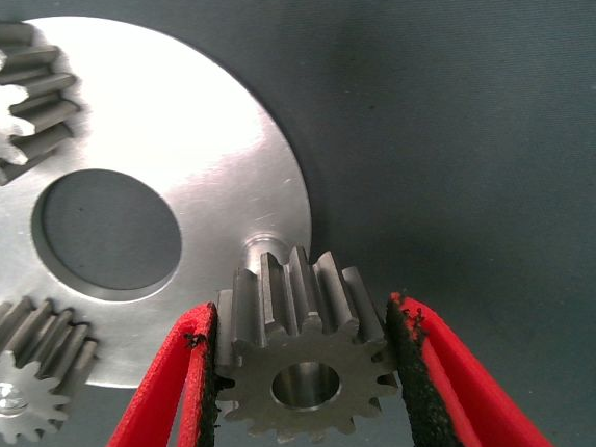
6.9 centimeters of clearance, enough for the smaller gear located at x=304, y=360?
Yes
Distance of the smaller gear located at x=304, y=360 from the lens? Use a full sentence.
Looking through the camera, the smaller gear located at x=304, y=360 is about 3.3 inches away.
